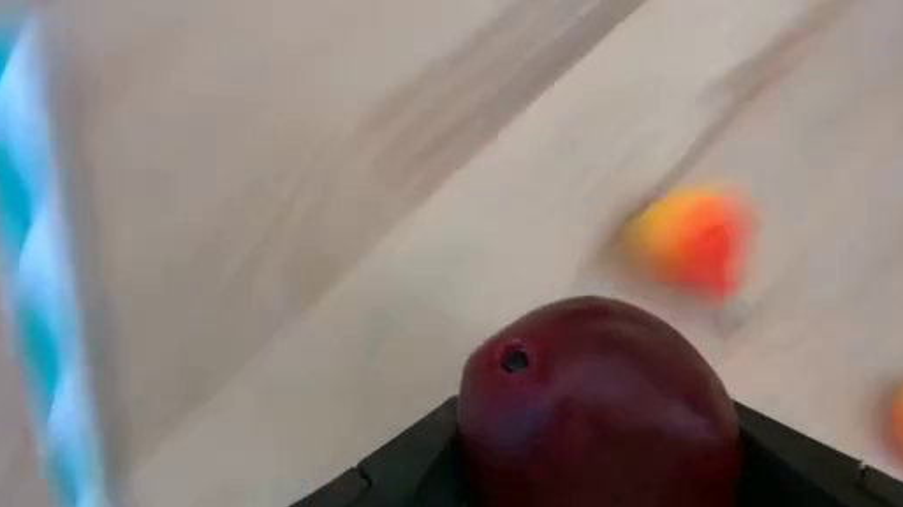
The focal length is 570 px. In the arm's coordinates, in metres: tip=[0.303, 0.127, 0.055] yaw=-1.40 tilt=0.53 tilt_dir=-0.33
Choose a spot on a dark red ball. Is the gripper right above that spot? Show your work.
Dark red ball: at (599, 442)
Spot straight below the gripper: (583, 416)
Gap right in the image: about -0.008 m (measured parallel to the ground, though from here the point appears right of the landing spot)
Gap up in the image: about -0.001 m
Image right, in the arm's axes = (cos(yaw), sin(yaw)) = (cos(-1.40), sin(-1.40)) = (0.170, -0.985)
Image up, in the arm's axes = (-sin(yaw), cos(yaw)) = (0.985, 0.170)
Move = gap right * image right + gap up * image up = -0.008 * (0.170, -0.985) + (-0.001) * (0.985, 0.170) = (-0.002, 0.008) m
New position = tip + move = (0.303, 0.127) + (-0.002, 0.008) = (0.301, 0.135) m
Length of the move = sqrt((-0.002)^2 + 0.008^2) = 0.008 m
Lined up (within 0.02 m)? 0.008 < 0.02, so yes
